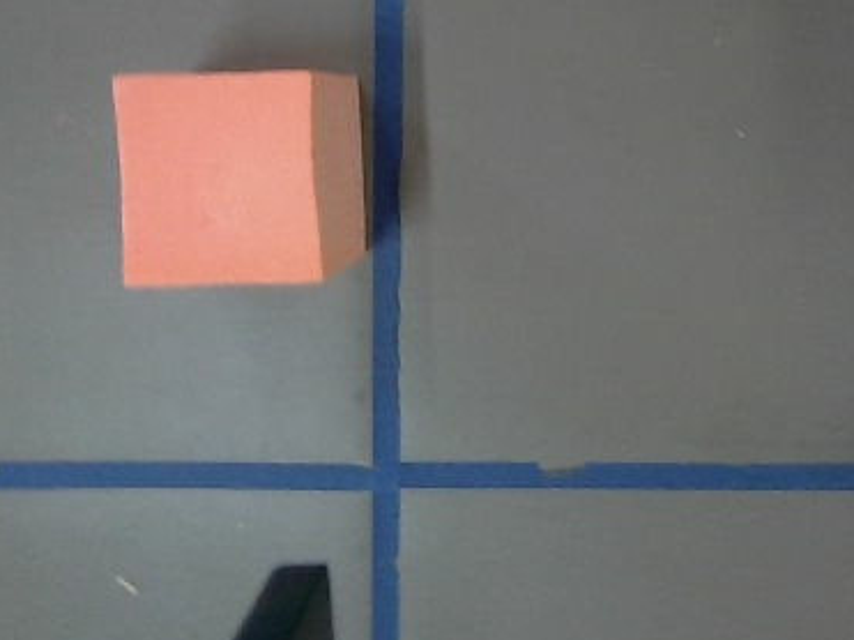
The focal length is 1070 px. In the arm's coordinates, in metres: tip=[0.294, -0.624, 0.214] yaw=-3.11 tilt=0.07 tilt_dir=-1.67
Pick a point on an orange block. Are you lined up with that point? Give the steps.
Orange block: pixel (240, 162)
Going straight down, the gripper lands at: (601, 336)
Gap right in the image ≈ -0.105 m
Gap up in the image ≈ 0.064 m
Image right, in the arm's axes = (cos(yaw), sin(yaw)) = (cos(-3.11), sin(-3.11)) = (-1.000, -0.032)
Image up, in the arm's axes = (-sin(yaw), cos(yaw)) = (0.032, -1.000)
Move = gap right × image right + gap up × image up = -0.105 × (-1.000, -0.032) + 0.064 × (0.032, -1.000) = (0.107, -0.061) m
Goal = tip + move = (0.294, -0.624) + (0.107, -0.061) = (0.401, -0.685) m
Length of the move = √(0.107² + (-0.061)²) = 0.123 m
Lined up (within 0.02 m)? 0.123 ≥ 0.02, so no
